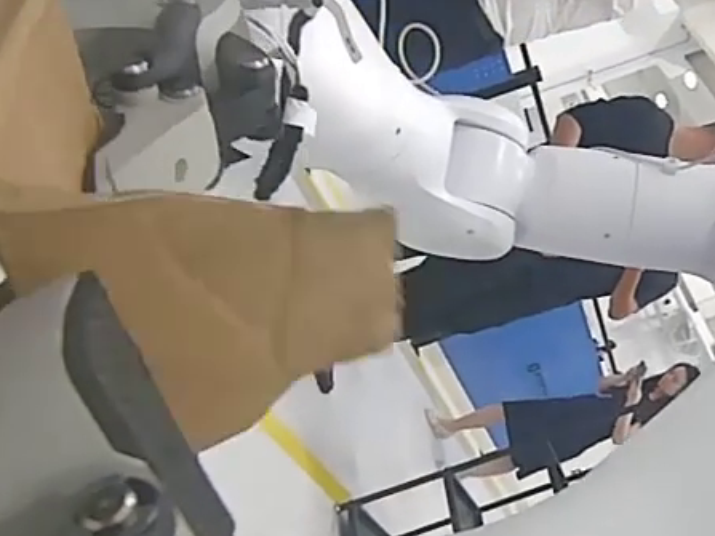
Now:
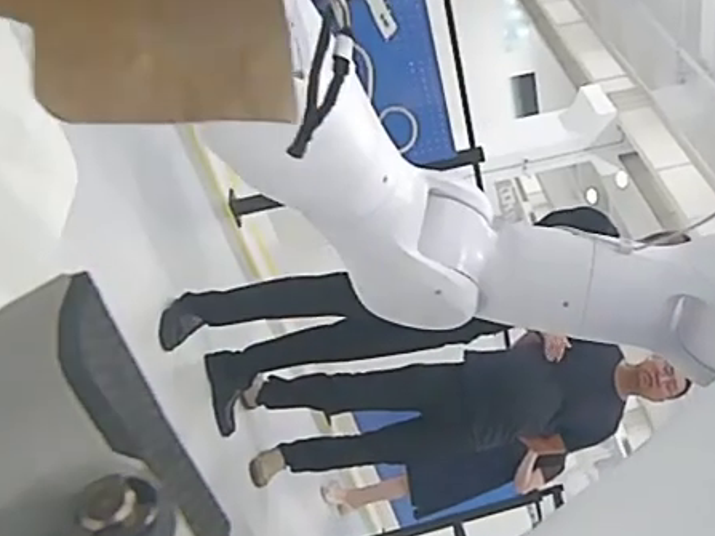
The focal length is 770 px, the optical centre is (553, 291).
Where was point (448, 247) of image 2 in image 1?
[479, 182]
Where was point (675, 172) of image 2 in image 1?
out of view
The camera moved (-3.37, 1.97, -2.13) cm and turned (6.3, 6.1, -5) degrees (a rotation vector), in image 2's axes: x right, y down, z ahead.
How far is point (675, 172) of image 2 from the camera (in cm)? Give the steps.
Match in image 1: out of view, so can't triangulate
Depth ≈ 574.1 cm
